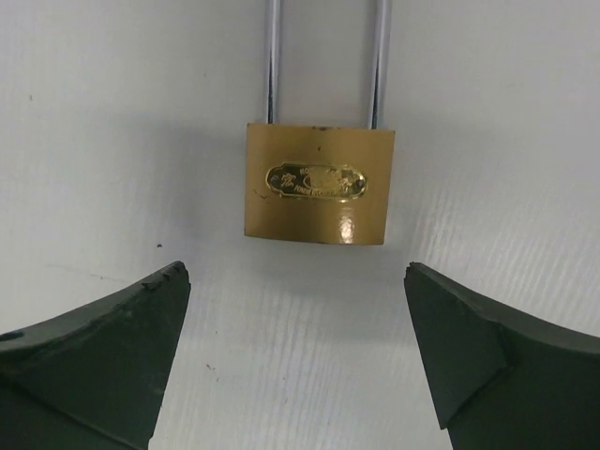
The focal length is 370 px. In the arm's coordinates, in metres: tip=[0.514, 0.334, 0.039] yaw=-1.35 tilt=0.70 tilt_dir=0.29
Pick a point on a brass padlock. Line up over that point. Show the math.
Brass padlock: at (317, 180)
Where the gripper would land: (300, 261)
Error right in the image ~ 0.007 m
Error up in the image ~ 0.037 m
Image right, in the arm's axes = (cos(yaw), sin(yaw)) = (cos(-1.35), sin(-1.35)) = (0.219, -0.976)
Image up, in the arm's axes = (-sin(yaw), cos(yaw)) = (0.976, 0.219)
Move = error right * image right + error up * image up = 0.007 * (0.219, -0.976) + 0.037 * (0.976, 0.219) = (0.038, 0.001) m
Target = tip + move = (0.514, 0.334) + (0.038, 0.001) = (0.552, 0.335) m
Distance to move = sqrt(0.038**2 + 0.001**2) = 0.038 m
Lined up to begin with (within 0.02 m)? 0.038 >= 0.02, so no
